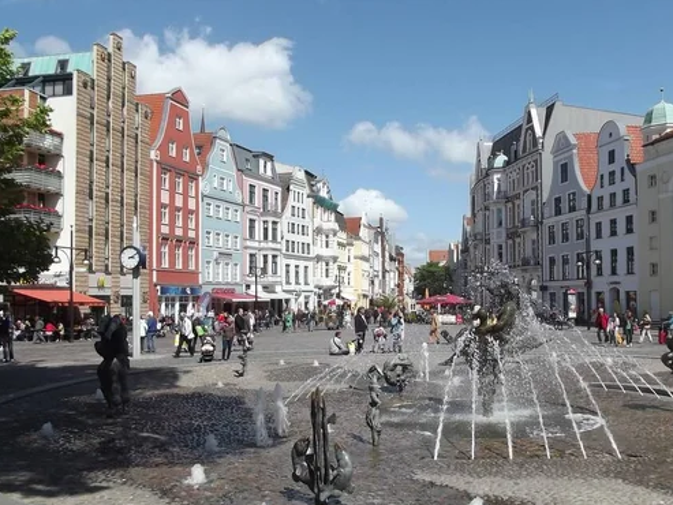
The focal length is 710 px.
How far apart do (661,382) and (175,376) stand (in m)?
13.3

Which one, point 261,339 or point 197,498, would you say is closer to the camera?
point 197,498

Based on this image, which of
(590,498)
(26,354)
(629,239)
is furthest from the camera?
(629,239)

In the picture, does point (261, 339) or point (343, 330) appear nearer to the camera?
point (261, 339)

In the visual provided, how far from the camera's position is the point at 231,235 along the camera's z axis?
6759cm

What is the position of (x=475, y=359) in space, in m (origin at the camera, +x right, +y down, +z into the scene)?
(2.61, 2.01, 13.23)

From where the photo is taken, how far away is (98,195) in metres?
50.7

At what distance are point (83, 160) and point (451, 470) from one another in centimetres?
4545

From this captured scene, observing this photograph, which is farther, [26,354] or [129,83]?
[129,83]

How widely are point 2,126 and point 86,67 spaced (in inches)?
1541

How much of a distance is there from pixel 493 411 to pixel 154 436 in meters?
6.39

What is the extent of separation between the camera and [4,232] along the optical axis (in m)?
16.3

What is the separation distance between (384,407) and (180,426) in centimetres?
434

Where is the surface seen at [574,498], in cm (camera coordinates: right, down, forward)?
(255, 265, 751)

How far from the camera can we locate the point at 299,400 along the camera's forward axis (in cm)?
1593

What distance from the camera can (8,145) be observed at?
674 inches

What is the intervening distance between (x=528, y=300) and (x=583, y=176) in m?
50.9

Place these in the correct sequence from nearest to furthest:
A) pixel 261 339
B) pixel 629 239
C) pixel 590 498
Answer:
pixel 590 498
pixel 261 339
pixel 629 239

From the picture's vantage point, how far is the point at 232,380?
20.0 meters

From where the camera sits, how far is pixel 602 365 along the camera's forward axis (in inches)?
908

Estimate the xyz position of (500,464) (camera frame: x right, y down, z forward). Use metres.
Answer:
(2.16, 2.80, 9.25)

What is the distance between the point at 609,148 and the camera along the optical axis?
58.1m

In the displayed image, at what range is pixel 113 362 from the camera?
46.6 ft
